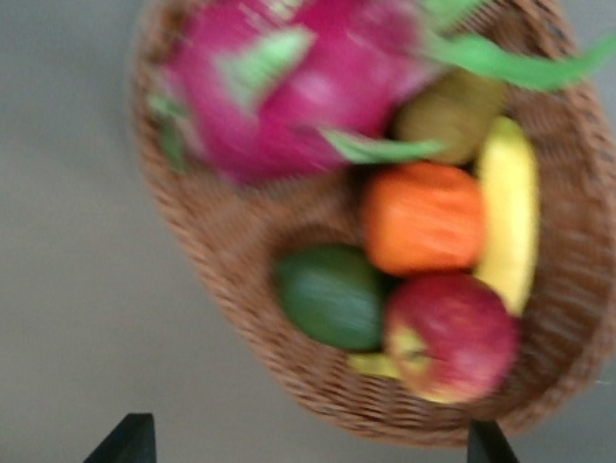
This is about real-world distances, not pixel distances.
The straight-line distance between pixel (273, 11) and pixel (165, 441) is 14 inches.
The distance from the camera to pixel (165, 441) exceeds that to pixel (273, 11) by 9 inches.
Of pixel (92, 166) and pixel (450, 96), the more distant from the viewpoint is pixel (92, 166).
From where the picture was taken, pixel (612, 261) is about 11 inches away.
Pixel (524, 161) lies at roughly 11 inches from the camera.
